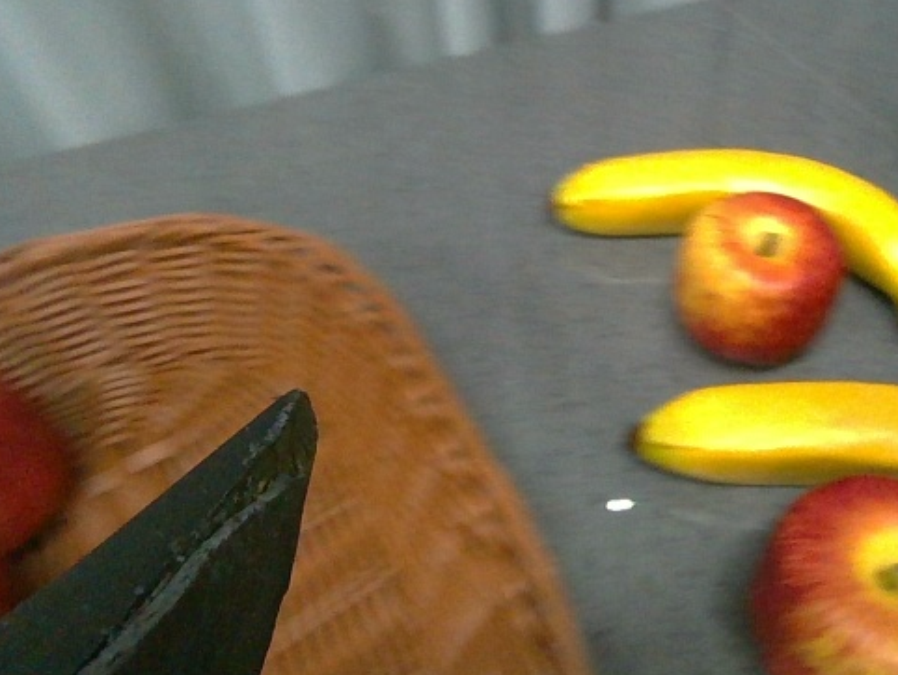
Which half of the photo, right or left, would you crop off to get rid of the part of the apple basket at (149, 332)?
left
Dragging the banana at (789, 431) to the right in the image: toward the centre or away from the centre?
away from the centre
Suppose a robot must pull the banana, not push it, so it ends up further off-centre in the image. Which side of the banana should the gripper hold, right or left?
right
